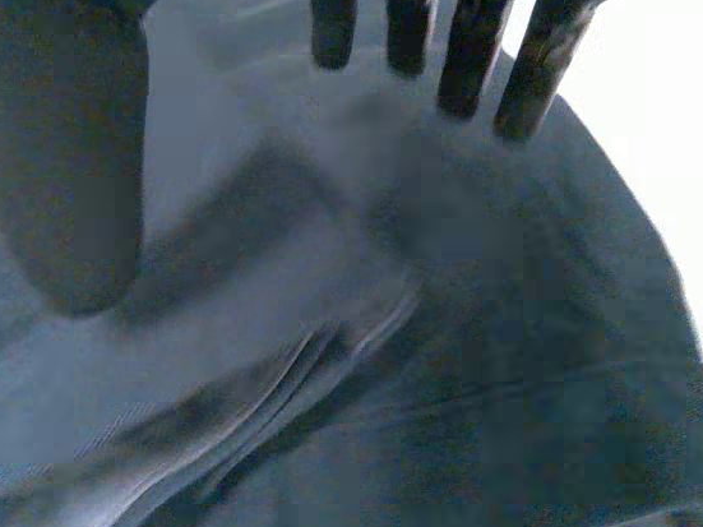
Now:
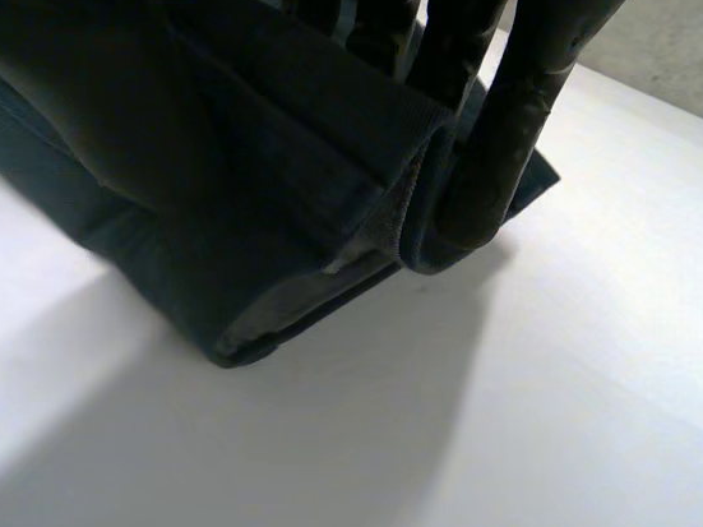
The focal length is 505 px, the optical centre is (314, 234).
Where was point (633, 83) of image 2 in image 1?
out of view
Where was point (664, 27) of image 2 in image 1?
out of view
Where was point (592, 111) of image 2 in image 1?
out of view
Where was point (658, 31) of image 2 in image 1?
out of view
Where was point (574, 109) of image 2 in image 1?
out of view
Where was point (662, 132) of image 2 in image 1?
out of view
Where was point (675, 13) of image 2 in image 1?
out of view
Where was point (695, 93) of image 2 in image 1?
out of view
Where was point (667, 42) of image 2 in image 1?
out of view
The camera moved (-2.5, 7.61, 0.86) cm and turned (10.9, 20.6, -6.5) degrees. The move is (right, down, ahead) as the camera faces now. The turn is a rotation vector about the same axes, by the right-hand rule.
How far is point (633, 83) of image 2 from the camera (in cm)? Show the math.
Match in image 1: out of view, so can't triangulate
Depth by eye ≈ 57.0 cm
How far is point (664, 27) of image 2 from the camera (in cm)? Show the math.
Match in image 1: out of view, so can't triangulate
Depth by eye ≈ 53.7 cm
